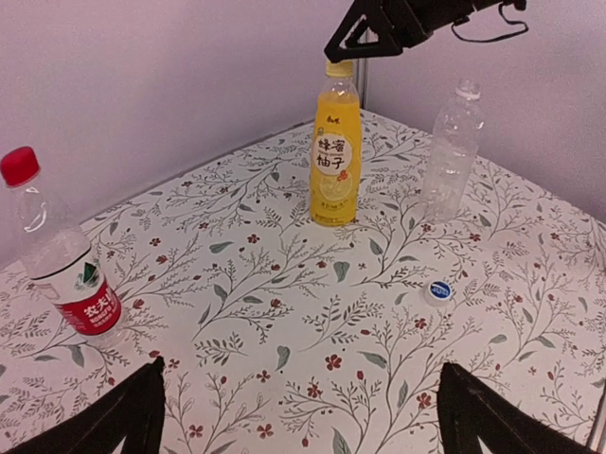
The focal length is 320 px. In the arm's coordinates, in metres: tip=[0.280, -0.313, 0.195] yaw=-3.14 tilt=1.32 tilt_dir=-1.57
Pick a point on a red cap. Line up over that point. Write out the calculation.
Red cap: pixel (20, 165)
Where the gripper would land: below the image
Offset right in the image ≈ -0.202 m
Offset up in the image ≈ 0.117 m
Image right, in the arm's axes = (cos(yaw), sin(yaw)) = (cos(-3.14), sin(-3.14)) = (-1.000, -0.002)
Image up, in the arm's axes = (-sin(yaw), cos(yaw)) = (0.002, -1.000)
Move = offset right * image right + offset up * image up = -0.202 * (-1.000, -0.002) + 0.117 * (0.002, -1.000) = (0.202, -0.117) m
Target = tip + move = (0.280, -0.313) + (0.202, -0.117) = (0.482, -0.430) m
Distance to move = sqrt(0.202^2 + (-0.117)^2) = 0.233 m
Lined up already (within 0.02 m)? 0.233 >= 0.02, so no
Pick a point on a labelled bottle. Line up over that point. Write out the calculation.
Labelled bottle: pixel (337, 131)
Where the gripper would land: below the image
Offset right in the image ≈ 0.041 m
Offset up in the image ≈ 0.301 m
Image right, in the arm's axes = (cos(yaw), sin(yaw)) = (cos(-3.14), sin(-3.14)) = (-1.000, -0.002)
Image up, in the arm's axes = (-sin(yaw), cos(yaw)) = (0.002, -1.000)
Move = offset right * image right + offset up * image up = 0.041 * (-1.000, -0.002) + 0.301 * (0.002, -1.000) = (-0.040, -0.301) m
Target = tip + move = (0.280, -0.313) + (-0.040, -0.301) = (0.240, -0.614) m
Distance to move = sqrt((-0.040)^2 + (-0.301)^2) = 0.304 m
Lined up already (within 0.02 m)? 0.304 >= 0.02, so no
